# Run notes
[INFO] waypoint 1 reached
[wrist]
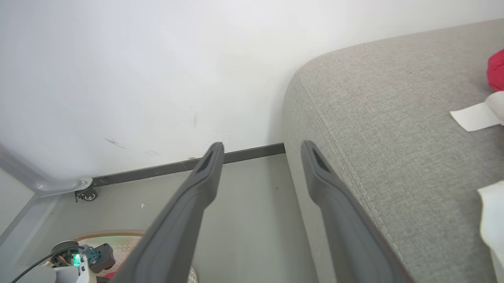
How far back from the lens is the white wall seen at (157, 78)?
About 0.415 metres

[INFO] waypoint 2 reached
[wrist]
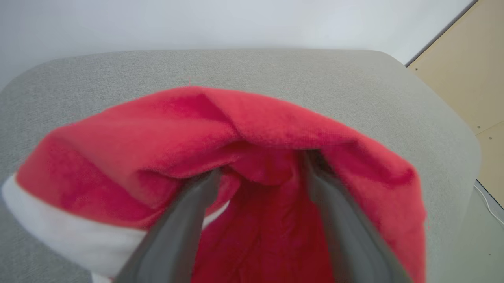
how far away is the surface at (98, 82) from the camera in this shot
About 0.219 metres

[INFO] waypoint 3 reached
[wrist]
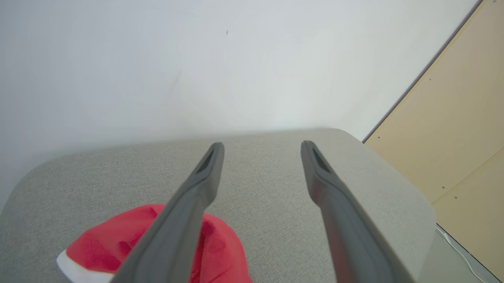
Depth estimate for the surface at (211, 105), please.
About 0.452 metres

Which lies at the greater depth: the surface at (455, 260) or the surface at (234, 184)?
The surface at (455, 260)

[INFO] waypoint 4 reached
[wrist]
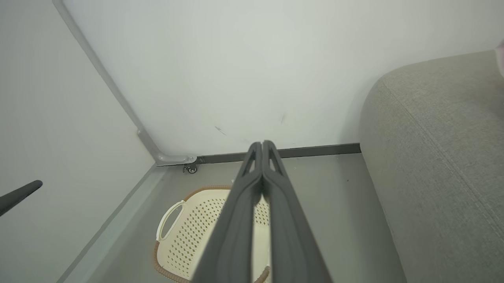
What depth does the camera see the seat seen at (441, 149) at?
About 0.238 metres

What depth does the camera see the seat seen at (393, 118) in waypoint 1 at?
About 0.178 metres

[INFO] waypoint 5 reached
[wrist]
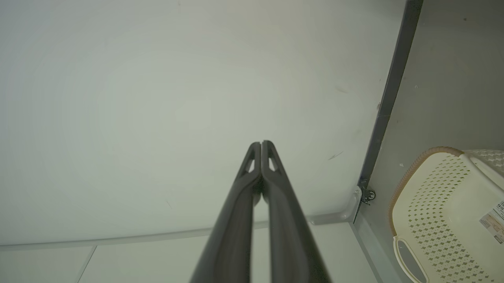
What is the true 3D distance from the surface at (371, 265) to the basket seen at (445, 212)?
About 0.356 metres

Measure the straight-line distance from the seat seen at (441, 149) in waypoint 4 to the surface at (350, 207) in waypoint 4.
About 0.342 metres

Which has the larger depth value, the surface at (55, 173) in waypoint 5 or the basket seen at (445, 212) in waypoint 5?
The surface at (55, 173) in waypoint 5

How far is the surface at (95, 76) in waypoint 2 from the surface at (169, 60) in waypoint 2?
About 0.091 metres

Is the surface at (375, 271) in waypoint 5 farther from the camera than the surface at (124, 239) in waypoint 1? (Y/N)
Y

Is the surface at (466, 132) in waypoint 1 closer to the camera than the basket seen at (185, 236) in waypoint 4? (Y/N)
Y

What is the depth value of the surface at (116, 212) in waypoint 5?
About 0.716 metres

